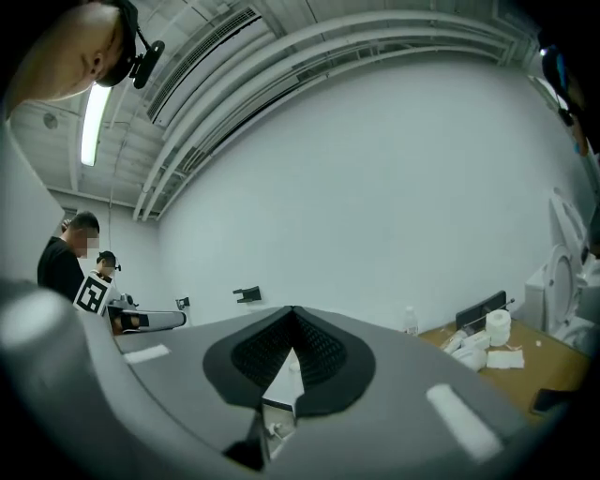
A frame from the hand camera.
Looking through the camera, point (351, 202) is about 70.8 centimetres away.
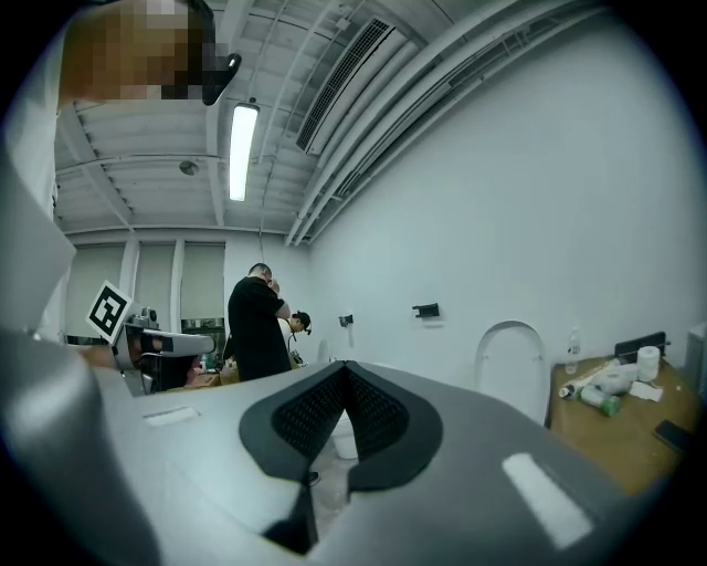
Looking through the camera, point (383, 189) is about 155.5 centimetres away.
